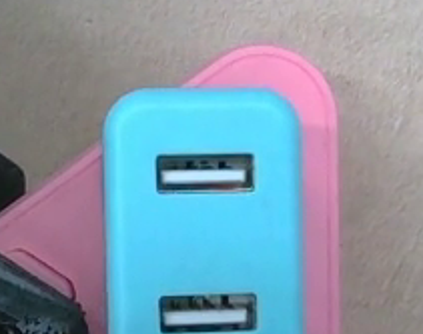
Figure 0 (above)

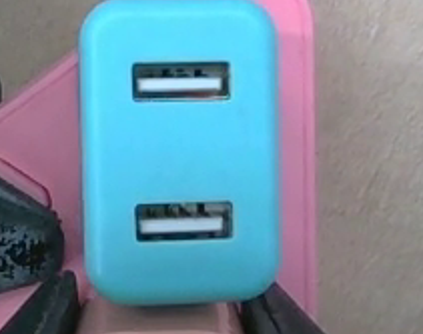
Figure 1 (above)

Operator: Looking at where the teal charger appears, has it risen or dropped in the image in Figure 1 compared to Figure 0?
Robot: Risen
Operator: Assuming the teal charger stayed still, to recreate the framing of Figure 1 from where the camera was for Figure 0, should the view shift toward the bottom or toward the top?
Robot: Toward the bottom
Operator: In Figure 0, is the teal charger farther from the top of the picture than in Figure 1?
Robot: Yes
